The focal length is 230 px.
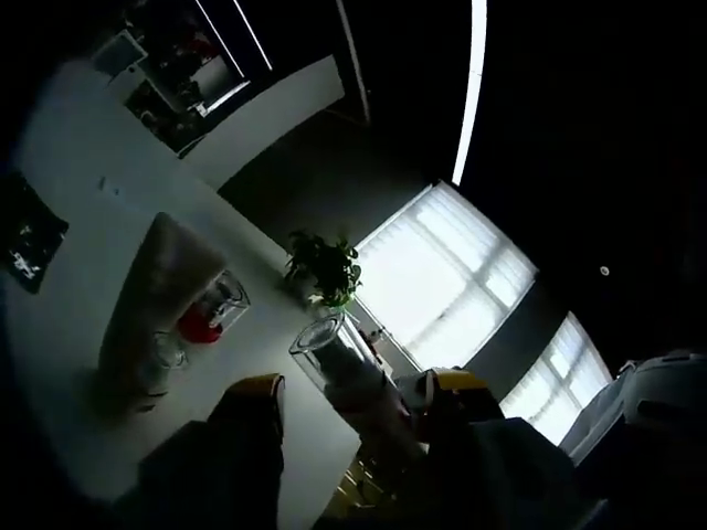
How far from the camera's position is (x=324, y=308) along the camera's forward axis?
3.467ft

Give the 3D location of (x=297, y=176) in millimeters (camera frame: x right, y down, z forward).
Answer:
(-849, -1260, 3058)

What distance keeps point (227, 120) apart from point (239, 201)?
136.9 cm

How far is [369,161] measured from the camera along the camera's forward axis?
117.23 inches

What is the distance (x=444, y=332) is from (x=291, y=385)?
7.015 ft

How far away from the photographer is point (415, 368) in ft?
7.022

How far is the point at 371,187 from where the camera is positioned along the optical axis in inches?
111.84

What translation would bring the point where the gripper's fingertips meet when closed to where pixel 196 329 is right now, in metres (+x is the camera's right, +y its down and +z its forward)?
(-0.115, -0.004, 0.011)

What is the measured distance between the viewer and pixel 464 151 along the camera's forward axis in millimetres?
1868

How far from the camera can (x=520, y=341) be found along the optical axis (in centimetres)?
197.6

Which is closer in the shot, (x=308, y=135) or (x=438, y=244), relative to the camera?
(x=438, y=244)

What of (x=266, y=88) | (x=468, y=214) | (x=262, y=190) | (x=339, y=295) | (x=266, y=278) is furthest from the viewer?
(x=262, y=190)

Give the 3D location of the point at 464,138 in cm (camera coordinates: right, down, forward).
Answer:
(97.3, -115.3, 173.5)

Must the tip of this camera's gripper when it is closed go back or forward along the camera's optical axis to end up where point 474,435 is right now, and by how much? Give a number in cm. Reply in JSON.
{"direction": "back", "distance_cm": 7.6}

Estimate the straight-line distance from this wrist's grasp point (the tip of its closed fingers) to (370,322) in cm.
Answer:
231.9

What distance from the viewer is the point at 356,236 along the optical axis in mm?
2660

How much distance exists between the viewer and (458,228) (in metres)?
2.560

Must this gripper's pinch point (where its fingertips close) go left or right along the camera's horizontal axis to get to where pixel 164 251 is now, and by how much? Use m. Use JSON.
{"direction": "left", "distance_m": 0.099}

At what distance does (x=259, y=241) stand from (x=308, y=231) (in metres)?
1.678

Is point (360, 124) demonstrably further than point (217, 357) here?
Yes

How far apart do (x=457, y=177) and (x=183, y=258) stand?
2.624 metres

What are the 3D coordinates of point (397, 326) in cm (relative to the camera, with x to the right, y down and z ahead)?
(41.0, 63.5, 234.2)

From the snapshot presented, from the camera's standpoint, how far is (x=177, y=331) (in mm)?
121

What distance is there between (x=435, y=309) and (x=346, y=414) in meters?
2.404

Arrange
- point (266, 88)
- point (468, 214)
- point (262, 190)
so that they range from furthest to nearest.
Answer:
point (262, 190) → point (468, 214) → point (266, 88)

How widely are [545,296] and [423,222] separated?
176.6cm

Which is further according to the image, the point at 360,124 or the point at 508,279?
the point at 360,124
